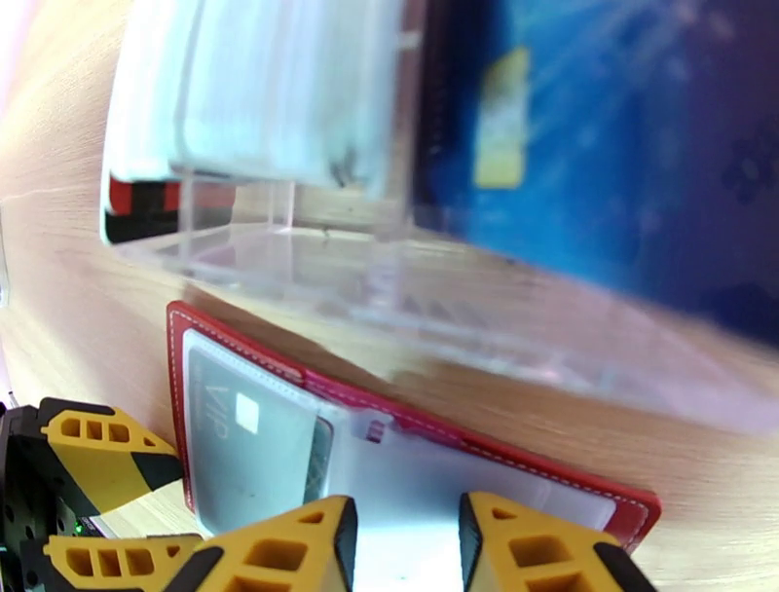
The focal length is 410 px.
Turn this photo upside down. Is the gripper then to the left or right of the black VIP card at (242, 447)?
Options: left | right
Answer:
left
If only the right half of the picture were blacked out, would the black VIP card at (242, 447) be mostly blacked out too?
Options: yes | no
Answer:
no
